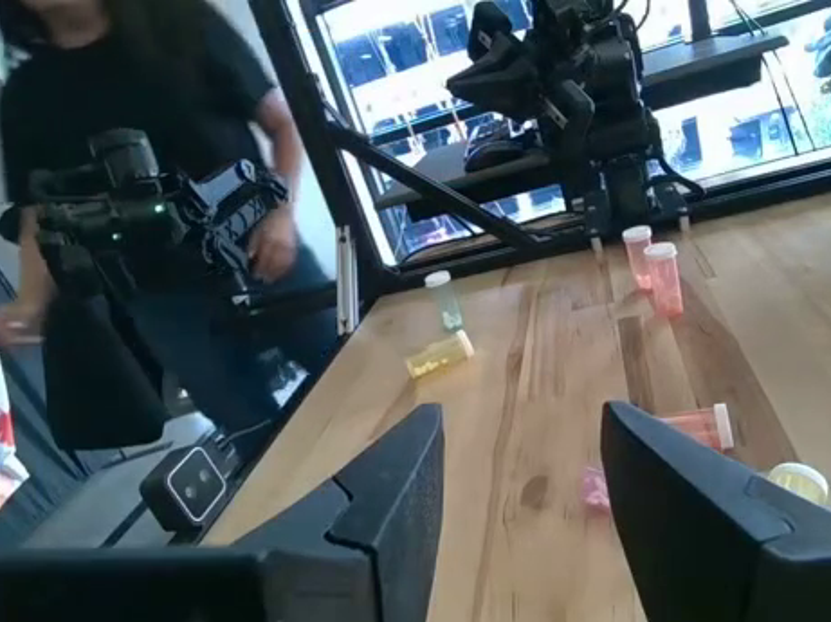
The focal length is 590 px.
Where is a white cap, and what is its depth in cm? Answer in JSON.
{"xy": [438, 278], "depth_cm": 64.0}
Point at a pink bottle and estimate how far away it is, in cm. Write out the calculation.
Pixel: (664, 251)
Opposite edges: (660, 244), (668, 316)
Apparent span = sqrt((668 - 660)^2 + (316 - 244)^2) = 72 px
True span ≈ 6.5 cm
Depth = focal length * true span / apparent span = 590 * 6.5 / 72 = 53.3 cm
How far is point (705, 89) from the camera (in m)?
0.998
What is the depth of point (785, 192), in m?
0.686
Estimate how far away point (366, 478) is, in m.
0.073
